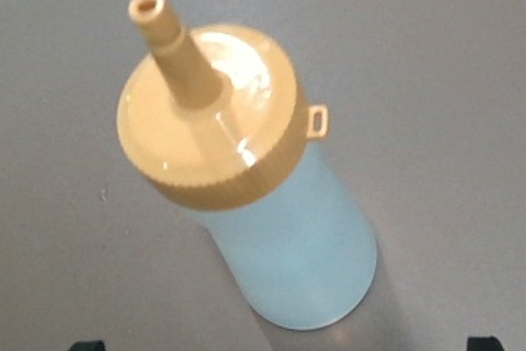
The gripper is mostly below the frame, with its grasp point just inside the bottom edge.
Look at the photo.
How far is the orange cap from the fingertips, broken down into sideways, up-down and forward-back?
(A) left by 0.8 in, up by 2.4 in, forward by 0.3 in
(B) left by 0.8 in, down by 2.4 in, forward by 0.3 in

A

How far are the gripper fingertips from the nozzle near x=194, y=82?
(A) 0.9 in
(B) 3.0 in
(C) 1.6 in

B

